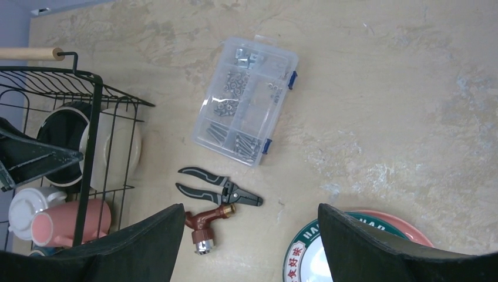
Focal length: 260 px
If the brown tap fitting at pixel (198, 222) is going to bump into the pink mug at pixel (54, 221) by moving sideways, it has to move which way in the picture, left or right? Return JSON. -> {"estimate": "left"}
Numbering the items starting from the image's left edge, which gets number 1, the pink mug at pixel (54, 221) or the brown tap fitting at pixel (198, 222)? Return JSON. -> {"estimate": "the pink mug"}
